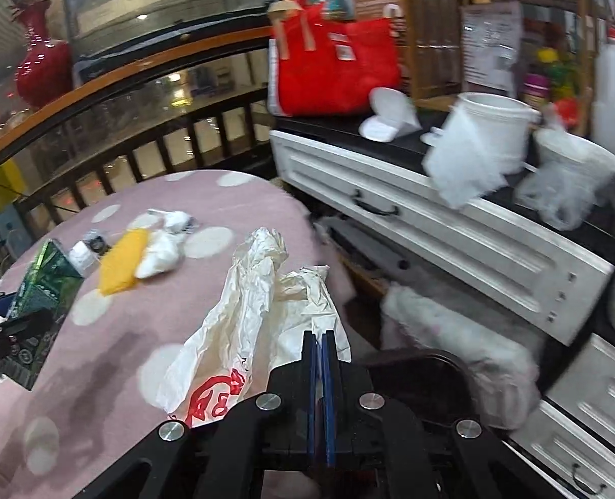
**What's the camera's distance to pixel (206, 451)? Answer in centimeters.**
6.5 centimeters

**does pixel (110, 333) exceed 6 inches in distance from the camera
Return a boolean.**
true

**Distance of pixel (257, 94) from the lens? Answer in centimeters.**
127.7 centimeters

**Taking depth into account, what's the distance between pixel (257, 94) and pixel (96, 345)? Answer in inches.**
50.5 inches

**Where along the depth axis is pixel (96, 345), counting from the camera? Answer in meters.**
0.278 meters

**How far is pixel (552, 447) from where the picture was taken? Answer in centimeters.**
35.6 centimeters

